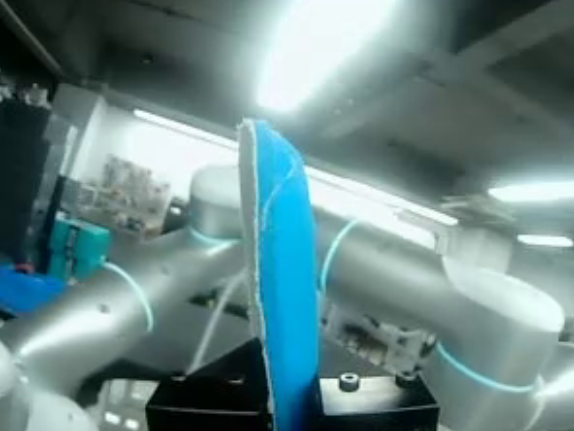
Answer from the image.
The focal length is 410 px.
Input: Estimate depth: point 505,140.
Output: 433.5 centimeters, roughly.
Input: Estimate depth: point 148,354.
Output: 135.6 centimeters, roughly.
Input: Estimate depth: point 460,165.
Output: 562.3 centimeters, roughly.
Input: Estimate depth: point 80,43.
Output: 485.3 centimeters, roughly.
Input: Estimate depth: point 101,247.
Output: 205.7 centimeters, roughly.
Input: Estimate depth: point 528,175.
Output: 469.0 centimeters, roughly.
